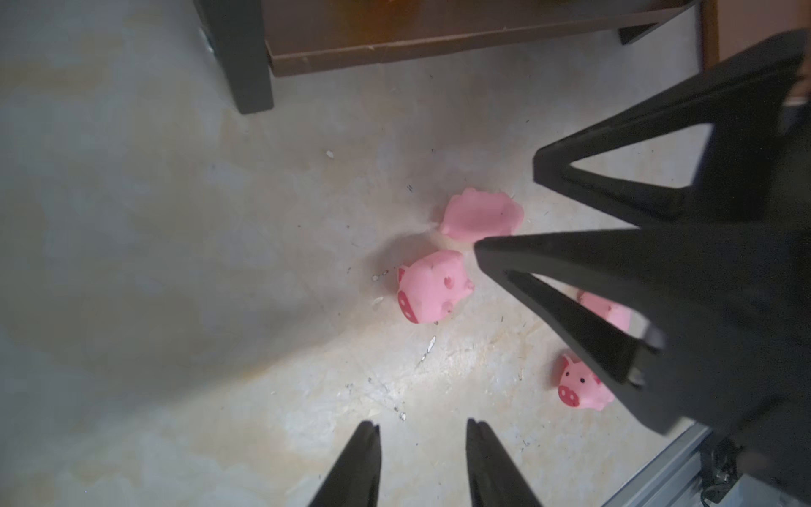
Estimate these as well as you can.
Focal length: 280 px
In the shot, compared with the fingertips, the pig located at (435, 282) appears higher.
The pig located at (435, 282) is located 0.062 m from the end effector's fingertips.
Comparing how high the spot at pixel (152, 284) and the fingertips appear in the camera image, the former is higher.
